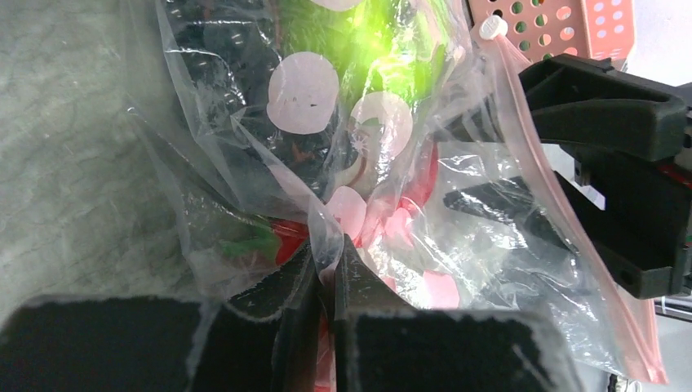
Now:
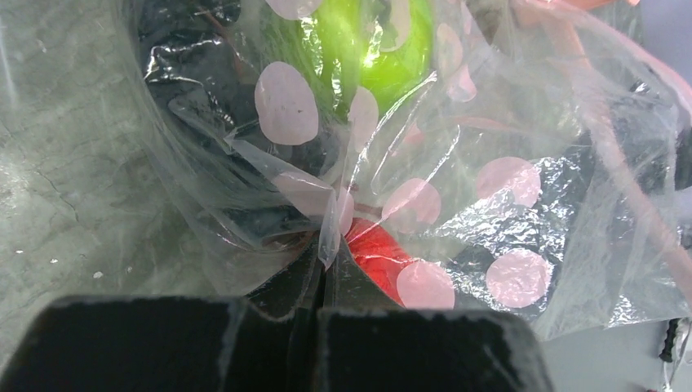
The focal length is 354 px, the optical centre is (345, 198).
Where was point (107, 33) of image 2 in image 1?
[77, 158]
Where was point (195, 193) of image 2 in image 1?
hidden
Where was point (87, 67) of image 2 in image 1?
[48, 200]
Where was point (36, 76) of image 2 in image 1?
out of view
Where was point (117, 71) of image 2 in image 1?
[85, 201]
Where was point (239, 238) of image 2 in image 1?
hidden
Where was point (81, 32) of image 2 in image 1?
[44, 160]
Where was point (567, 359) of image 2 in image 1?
out of view
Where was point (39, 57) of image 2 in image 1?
out of view
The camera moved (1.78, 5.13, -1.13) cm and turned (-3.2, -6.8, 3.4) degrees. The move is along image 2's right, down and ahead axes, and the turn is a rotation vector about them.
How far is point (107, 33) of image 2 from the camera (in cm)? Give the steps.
Match in image 1: (77, 158)
Lens distortion: small
Without the rotation = (77, 158) rotated by (3.2, 6.8, -3.4) degrees = (134, 155)
Shift in y = 155 - 33 = 122 px
Pixels from centre = 155 - 198 = -43 px
Depth = (focal length × move down - pixels from centre × move ahead) / shift = (354 × 5.13 - (-43) × (-1.13)) / 122 = (1816.02 - 48.59) / 122 = 1767.43 / 122 = 14.5 cm
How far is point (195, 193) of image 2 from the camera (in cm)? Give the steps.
Match in image 1: hidden, so can't triangulate
Depth by eye ≈ 16.2 cm
